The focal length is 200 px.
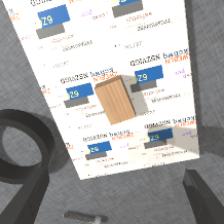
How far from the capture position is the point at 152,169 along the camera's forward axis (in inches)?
10.48

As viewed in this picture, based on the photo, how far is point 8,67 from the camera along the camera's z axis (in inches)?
8.45

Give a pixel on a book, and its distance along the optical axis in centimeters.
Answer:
(106,40), 18.9 centimeters

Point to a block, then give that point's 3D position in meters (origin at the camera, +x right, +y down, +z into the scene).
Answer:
(115, 100), at (0.004, -0.011, 0.195)

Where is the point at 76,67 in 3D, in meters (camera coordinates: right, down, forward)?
(-0.035, -0.044, 0.201)

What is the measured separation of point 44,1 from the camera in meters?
0.177

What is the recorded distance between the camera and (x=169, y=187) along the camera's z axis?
27.9 centimetres

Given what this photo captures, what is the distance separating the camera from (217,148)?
0.817ft

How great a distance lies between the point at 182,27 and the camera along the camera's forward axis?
0.595 feet

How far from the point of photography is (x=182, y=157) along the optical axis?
0.243 meters

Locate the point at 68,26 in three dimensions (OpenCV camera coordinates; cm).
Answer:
(-4.0, -7.8, 18.5)

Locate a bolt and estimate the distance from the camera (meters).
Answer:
[84,218], 0.300 meters

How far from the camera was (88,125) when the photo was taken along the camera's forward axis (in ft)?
0.748
